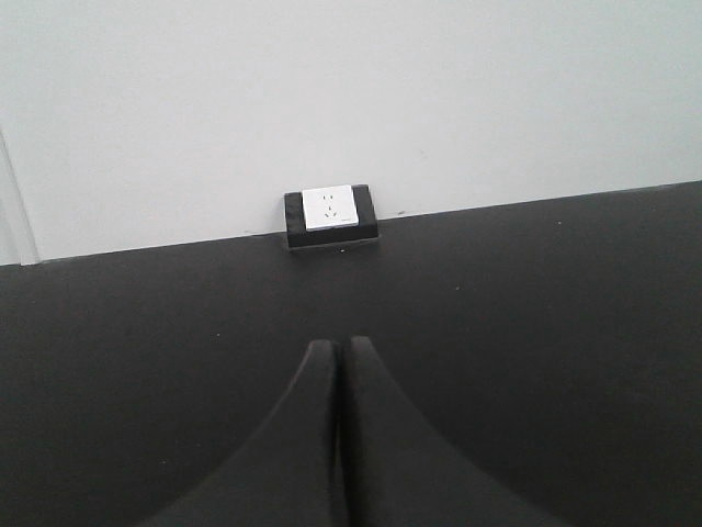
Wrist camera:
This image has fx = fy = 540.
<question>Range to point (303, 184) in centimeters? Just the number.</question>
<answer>91</answer>
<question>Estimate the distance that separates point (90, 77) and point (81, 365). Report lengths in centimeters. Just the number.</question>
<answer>46</answer>
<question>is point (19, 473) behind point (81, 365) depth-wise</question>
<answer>no</answer>
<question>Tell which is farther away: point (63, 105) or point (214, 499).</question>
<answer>point (63, 105)</answer>
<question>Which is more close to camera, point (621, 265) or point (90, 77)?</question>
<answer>point (621, 265)</answer>
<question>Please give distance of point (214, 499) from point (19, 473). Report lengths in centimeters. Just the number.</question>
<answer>46</answer>
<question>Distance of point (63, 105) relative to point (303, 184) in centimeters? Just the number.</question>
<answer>38</answer>
